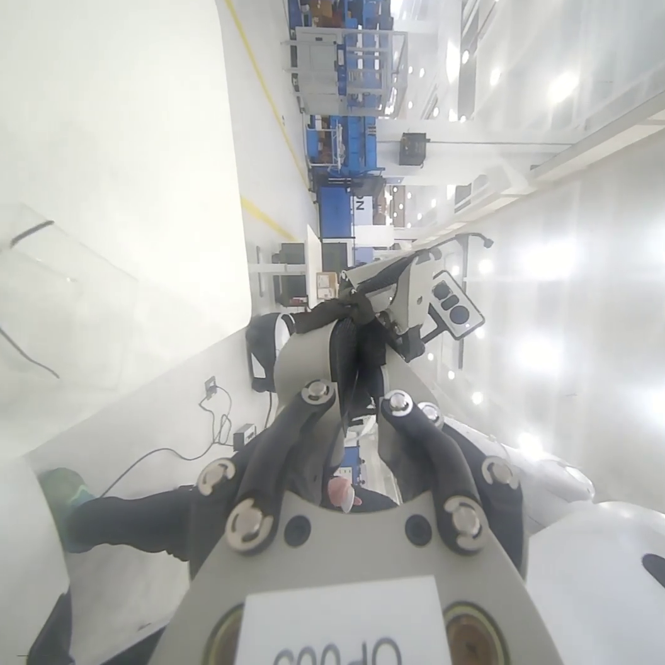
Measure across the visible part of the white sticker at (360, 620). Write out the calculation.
True span ≈ 3.4 cm
Edge pixels: (242, 620), (443, 620)
Span in pixels = 443 - 242 = 201 px
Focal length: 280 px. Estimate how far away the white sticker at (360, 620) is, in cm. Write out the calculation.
Distance = focal length * true span / span in pixels = 280 * 3.4 / 201 = 4.7 cm
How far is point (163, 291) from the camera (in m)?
0.331
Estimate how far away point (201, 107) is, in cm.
42.9
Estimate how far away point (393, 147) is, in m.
5.295
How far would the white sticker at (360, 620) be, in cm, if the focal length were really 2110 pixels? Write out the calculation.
Distance = focal length * true span / span in pixels = 2110 * 3.4 / 201 = 35.7 cm
